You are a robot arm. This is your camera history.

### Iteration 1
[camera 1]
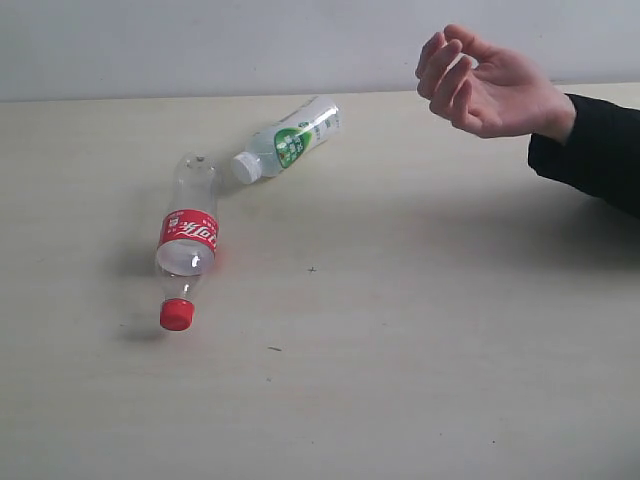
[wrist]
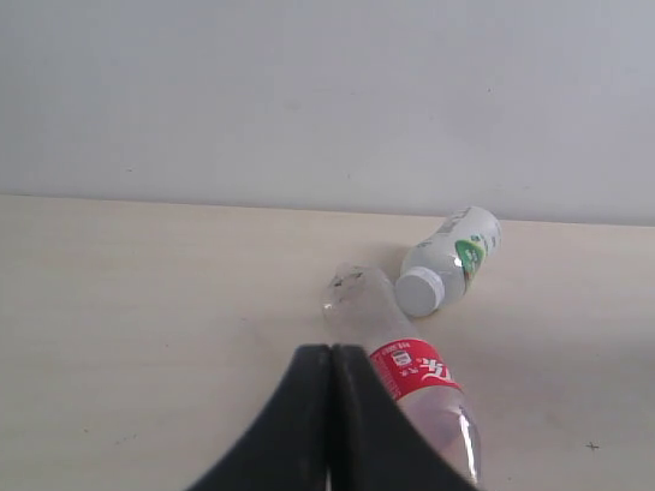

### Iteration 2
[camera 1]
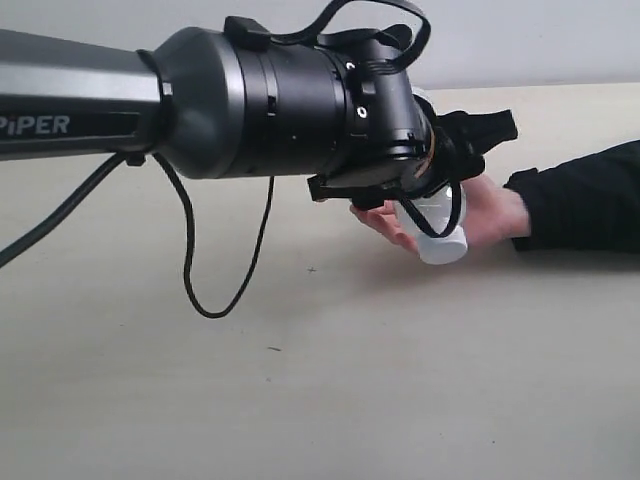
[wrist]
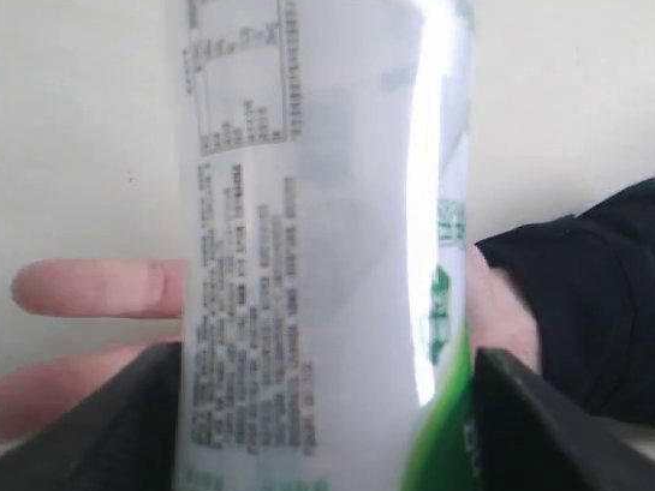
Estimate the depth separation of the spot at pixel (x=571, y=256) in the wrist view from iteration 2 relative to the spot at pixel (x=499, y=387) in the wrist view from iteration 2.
16.4cm
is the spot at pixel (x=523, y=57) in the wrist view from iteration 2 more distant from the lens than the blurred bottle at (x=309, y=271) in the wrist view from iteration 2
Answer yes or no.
yes
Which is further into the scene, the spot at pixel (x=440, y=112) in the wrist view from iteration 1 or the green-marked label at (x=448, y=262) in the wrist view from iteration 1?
the spot at pixel (x=440, y=112) in the wrist view from iteration 1
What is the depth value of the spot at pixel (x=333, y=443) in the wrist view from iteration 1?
10.1cm
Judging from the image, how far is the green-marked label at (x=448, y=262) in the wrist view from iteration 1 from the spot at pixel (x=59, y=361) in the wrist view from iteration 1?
32.5cm
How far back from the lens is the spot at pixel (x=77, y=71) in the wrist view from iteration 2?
27.2cm
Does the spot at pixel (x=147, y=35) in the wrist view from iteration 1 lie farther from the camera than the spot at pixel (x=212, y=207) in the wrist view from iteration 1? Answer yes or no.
no
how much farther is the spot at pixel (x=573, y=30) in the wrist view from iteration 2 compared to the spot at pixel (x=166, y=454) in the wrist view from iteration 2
32.5cm
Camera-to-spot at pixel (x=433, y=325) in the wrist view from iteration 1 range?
53.3cm
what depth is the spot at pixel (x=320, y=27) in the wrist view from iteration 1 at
62.7cm
